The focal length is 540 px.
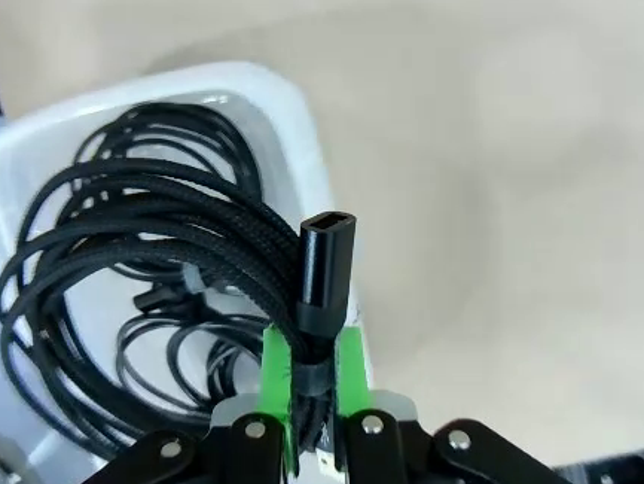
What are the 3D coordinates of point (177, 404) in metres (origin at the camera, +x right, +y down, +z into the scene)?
(-0.117, 0.133, 0.416)

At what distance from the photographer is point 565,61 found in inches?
11.91

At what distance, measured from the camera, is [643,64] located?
293 mm

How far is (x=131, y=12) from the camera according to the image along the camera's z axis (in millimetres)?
329

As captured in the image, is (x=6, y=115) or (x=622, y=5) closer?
(x=622, y=5)

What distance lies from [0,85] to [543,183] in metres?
0.417

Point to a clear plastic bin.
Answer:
(287, 125)

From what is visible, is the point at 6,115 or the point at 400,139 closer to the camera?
the point at 400,139

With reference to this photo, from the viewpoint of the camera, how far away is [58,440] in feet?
6.583

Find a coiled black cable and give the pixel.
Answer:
(159, 246)

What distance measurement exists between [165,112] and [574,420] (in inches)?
16.27

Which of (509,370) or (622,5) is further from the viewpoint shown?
(509,370)

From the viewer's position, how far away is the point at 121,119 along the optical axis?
1.028ft

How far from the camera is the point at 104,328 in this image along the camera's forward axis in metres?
0.379

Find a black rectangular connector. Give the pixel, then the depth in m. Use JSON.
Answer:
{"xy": [327, 268], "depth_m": 0.132}

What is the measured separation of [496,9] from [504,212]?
0.442 ft

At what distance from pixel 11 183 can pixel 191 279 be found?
132mm

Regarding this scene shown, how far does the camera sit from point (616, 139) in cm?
31.8

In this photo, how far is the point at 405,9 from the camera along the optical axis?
30.6 centimetres

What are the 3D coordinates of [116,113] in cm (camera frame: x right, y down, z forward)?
(-13.1, -8.1, 32.0)
